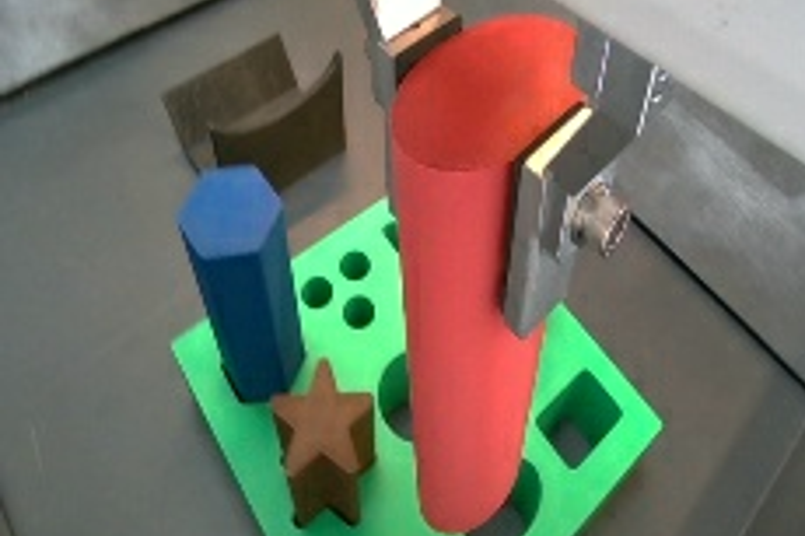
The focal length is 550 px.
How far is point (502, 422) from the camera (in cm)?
18.1
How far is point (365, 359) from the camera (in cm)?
36.0
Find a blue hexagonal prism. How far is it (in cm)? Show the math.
Position in the image: (232, 225)
Edge pixels: (205, 296), (288, 269)
Size in pixels = sqrt((288 - 205)**2 + (296 - 269)**2) = 87 px
Real size ~ 4.3 cm
Distance = focal length * real size / size in pixels = 550 * 4.3 / 87 = 27.2 cm
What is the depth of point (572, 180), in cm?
10.5
